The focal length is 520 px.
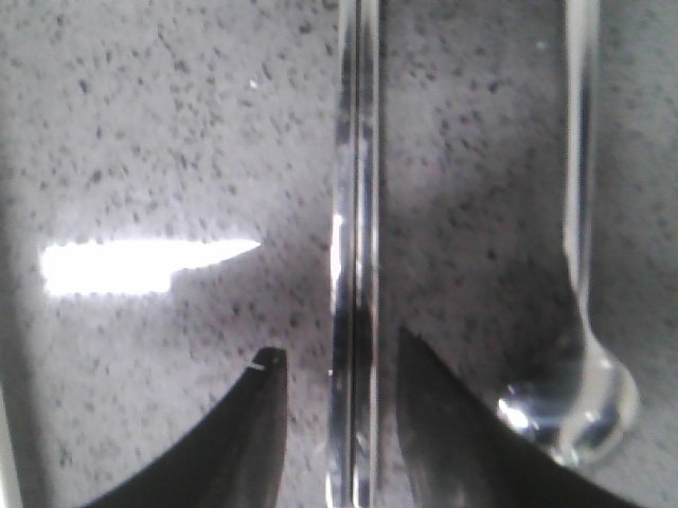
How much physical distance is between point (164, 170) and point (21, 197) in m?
0.037

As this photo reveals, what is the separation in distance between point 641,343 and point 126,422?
0.141m

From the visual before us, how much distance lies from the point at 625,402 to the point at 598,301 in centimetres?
2.9

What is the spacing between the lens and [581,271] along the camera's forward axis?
136mm

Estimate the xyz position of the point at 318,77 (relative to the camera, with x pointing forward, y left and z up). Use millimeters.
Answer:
(128, 4, 40)

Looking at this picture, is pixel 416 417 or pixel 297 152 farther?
pixel 297 152

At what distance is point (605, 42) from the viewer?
0.127 metres

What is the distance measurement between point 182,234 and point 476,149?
0.256 ft

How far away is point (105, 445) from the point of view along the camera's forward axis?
0.147 m

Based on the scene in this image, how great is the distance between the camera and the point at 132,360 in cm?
14.2

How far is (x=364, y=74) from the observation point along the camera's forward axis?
0.420ft

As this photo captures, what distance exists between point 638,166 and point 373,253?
0.228 ft

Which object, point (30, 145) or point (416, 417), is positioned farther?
point (30, 145)

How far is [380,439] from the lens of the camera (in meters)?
0.146

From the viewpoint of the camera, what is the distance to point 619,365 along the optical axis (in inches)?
5.39

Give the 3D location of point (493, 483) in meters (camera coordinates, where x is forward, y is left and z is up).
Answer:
(0.065, -0.019, -0.030)

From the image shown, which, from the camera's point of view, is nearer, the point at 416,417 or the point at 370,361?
the point at 416,417

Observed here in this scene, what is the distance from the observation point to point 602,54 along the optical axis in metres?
0.127

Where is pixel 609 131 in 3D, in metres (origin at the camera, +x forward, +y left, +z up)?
(0.130, -0.068, 0.027)

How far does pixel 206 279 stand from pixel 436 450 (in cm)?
7.8

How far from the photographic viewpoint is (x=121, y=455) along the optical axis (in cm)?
14.7
